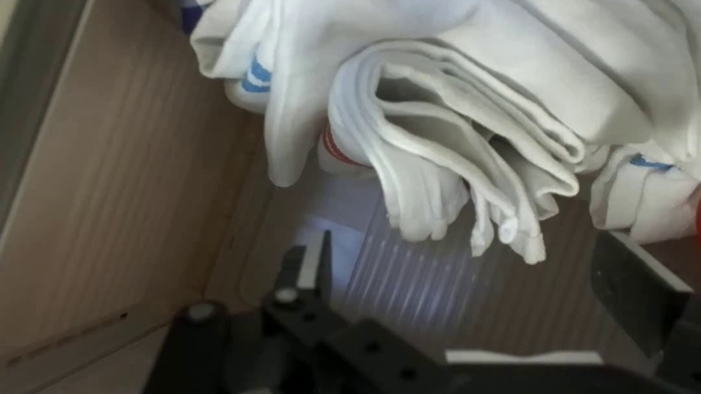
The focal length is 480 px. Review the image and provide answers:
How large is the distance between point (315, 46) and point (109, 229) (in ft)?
0.528

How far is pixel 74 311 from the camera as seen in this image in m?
0.245

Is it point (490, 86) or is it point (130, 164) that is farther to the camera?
point (130, 164)

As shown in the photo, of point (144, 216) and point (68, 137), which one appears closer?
point (68, 137)

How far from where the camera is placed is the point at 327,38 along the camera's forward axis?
14.9 cm

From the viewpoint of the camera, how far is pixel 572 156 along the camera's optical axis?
18.1 centimetres

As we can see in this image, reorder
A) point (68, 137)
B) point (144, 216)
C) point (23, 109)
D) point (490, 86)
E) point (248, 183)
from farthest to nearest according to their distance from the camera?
point (248, 183) → point (144, 216) → point (68, 137) → point (490, 86) → point (23, 109)

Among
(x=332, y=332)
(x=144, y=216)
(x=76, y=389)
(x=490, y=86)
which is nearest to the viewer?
(x=332, y=332)

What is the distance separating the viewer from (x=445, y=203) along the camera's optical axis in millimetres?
194

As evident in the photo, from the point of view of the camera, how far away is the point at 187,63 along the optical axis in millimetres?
259

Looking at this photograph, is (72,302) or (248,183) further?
(248,183)

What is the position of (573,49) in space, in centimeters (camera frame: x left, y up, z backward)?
(-7.4, 4.9, -15.4)

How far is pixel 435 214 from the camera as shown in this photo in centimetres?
19.5

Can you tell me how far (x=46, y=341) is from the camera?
233 mm

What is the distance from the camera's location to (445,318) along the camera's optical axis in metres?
0.393

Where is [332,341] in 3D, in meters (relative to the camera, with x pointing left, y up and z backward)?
(0.003, -0.028, -0.093)

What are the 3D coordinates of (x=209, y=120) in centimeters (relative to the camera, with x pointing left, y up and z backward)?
(8.9, 4.9, -30.7)

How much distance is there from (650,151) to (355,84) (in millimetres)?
127

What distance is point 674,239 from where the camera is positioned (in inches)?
9.78

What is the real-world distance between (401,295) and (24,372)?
0.259 metres

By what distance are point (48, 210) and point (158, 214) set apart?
91mm

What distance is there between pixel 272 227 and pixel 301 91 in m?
0.238

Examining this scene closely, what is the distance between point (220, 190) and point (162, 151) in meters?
0.107
